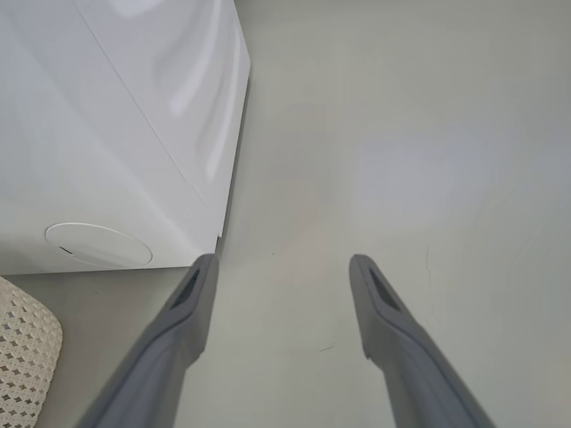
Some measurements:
camera proximity pixel (48, 105) vs the basket at (10, 346) - pixel (48, 105)
pixel (453, 331) z-depth - 30.8 cm
depth order pixel (568, 203) vs pixel (99, 32) - farther - pixel (568, 203)
depth of pixel (267, 204) - 43.1 cm
range pixel (48, 105) to the basket at (10, 346) - 24.7 cm
